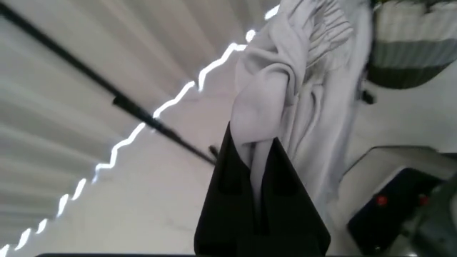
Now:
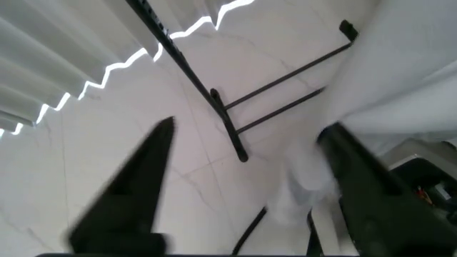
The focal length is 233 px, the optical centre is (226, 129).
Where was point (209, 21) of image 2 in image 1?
[193, 85]
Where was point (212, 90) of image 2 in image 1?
[210, 147]
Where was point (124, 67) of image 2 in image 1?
[128, 143]
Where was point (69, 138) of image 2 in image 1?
[90, 223]
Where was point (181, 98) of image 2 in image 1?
[183, 160]
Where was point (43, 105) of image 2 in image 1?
[62, 197]
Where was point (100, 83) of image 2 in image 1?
[109, 163]
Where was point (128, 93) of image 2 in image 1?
[135, 166]
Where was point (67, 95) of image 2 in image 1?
[82, 182]
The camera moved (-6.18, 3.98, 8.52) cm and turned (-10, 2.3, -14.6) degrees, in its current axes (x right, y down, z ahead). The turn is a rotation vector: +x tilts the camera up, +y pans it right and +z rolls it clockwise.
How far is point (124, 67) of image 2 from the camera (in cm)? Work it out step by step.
Match in image 1: (128, 143)
Lens distortion: small
With the camera's turn undone = (128, 143) rotated by (10, -2.3, 14.6) degrees = (120, 75)
Parallax in y = 75 - 67 = 8 px, too small to triangulate
Estimated depth: about 141.9 cm
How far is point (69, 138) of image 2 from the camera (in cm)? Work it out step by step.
Match in image 1: (90, 223)
Lens distortion: small
With the camera's turn undone = (90, 223) rotated by (10, -2.3, 14.6) degrees = (69, 144)
Parallax in y = 144 - 138 = 6 px, too small to triangulate
Estimated depth: about 134.5 cm
